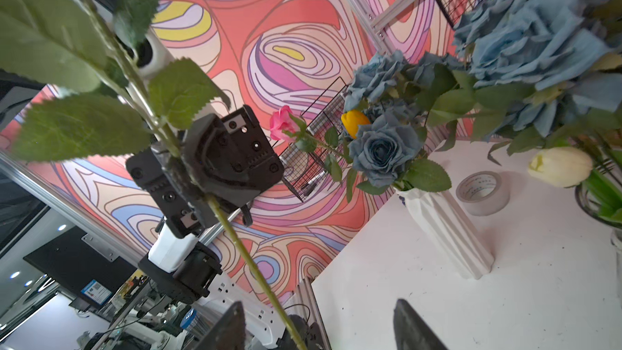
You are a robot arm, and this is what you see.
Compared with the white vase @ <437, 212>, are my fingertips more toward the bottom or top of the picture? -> Bottom
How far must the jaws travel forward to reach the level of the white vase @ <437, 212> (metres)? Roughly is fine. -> About 0.29 metres
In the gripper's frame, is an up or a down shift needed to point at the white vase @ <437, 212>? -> Down
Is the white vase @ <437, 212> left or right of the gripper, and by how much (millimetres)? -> 205 millimetres to the right
